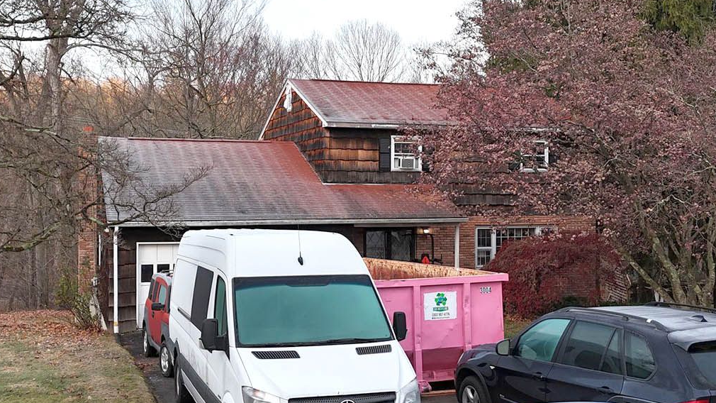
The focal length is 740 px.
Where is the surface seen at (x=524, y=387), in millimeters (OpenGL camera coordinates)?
(1822, -2040, -8267)

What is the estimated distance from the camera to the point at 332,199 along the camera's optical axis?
20.5 meters

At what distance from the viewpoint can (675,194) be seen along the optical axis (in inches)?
536

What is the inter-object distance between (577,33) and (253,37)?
94.8ft

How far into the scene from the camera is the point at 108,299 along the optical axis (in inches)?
707

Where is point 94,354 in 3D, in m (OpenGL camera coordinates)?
(-5.30, -3.07, -14.66)

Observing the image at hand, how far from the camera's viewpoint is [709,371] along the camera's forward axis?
21.1 feet

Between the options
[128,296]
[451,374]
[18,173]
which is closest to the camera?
[18,173]

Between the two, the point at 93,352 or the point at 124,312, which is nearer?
the point at 93,352

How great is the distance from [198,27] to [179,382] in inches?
1244

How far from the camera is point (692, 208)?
12.7m

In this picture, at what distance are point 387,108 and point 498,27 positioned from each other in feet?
21.3

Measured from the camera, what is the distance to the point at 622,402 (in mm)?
5031

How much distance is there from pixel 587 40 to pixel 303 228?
27.5 ft

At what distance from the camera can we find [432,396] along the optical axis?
11.3 m

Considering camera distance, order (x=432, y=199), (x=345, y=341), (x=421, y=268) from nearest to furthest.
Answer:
1. (x=345, y=341)
2. (x=421, y=268)
3. (x=432, y=199)

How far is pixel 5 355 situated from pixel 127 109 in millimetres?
18952

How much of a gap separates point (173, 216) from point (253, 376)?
988cm

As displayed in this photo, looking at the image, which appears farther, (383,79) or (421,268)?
(383,79)

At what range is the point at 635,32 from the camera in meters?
16.3

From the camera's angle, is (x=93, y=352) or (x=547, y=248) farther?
(x=547, y=248)

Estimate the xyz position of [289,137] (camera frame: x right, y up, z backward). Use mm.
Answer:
(-2336, 2178, -25007)

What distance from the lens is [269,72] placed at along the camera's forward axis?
42.7 metres
